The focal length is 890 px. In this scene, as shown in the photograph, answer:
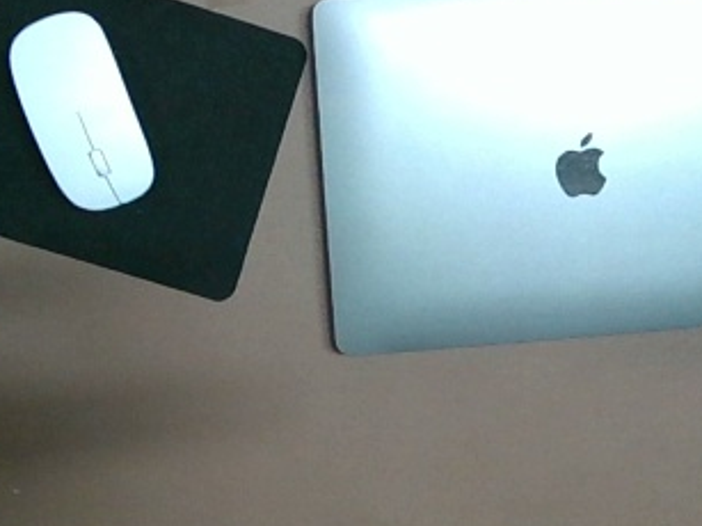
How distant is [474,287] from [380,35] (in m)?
0.159

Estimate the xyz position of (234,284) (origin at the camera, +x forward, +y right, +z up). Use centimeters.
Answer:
(53.1, -7.0, -1.3)

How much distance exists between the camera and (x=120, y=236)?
52.1cm

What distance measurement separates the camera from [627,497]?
57.3cm

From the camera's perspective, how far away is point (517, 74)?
1.686 feet

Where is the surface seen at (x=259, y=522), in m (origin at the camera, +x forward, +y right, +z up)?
(0.559, -0.057, -0.162)

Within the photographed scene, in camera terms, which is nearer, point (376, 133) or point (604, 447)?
point (376, 133)

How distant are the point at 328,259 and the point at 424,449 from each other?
5.35 inches

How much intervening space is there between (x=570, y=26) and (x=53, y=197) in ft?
1.040

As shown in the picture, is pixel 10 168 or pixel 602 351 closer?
pixel 10 168

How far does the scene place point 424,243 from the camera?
528mm

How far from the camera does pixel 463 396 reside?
554mm

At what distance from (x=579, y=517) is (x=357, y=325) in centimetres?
19.3

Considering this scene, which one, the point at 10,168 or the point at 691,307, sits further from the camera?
the point at 691,307

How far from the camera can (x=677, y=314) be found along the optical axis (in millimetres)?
549

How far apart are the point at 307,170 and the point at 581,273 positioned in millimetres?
177

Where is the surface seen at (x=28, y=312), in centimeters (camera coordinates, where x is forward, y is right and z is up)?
(52.5, -19.2, -2.9)

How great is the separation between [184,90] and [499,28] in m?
0.186

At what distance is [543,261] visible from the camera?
1.757ft

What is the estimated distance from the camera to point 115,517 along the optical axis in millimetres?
552

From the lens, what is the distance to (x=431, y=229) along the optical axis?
1.729ft
